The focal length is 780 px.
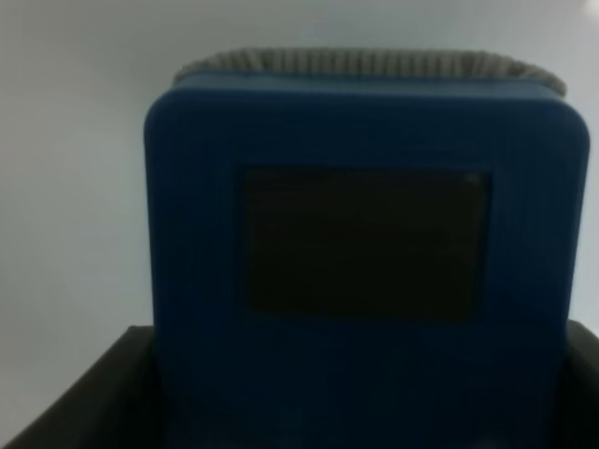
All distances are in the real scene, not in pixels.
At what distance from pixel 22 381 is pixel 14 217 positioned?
48 millimetres

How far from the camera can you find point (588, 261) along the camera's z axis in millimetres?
206

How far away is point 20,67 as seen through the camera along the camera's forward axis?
8.10 inches

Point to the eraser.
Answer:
[364, 280]

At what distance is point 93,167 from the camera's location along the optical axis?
212 mm

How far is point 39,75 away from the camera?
20.6cm

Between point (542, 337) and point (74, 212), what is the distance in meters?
0.142

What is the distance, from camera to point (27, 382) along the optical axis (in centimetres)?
23.0

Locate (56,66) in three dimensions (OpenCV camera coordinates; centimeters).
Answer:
(-6.2, -4.1, 20.5)

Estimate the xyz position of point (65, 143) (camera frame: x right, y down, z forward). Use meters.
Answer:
(-0.061, -0.021, 0.209)

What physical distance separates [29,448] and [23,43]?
0.143 metres

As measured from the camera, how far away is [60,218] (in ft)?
0.711

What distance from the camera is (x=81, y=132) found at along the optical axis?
0.209m

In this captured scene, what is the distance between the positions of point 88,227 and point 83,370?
119 millimetres

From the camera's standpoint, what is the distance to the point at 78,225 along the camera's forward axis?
21.7 centimetres
